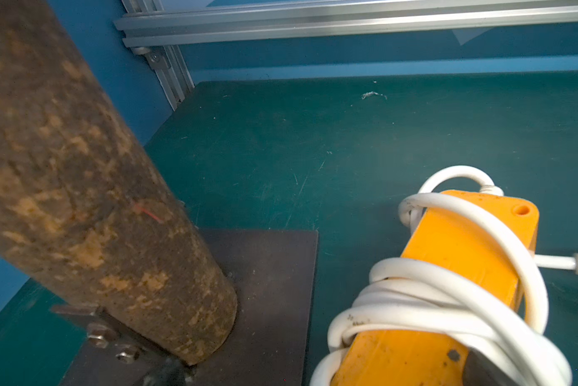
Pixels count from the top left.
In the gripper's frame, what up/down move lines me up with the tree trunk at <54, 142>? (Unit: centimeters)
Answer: 6.6 centimeters up
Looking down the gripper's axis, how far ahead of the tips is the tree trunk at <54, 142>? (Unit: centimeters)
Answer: 1.1 centimeters
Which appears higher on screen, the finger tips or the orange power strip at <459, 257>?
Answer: the orange power strip at <459, 257>
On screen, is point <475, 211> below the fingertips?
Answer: no
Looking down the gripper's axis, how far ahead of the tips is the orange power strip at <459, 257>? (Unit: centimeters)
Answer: 2.6 centimeters
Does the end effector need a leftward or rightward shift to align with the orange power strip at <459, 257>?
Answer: right
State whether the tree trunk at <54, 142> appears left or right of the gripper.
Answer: left
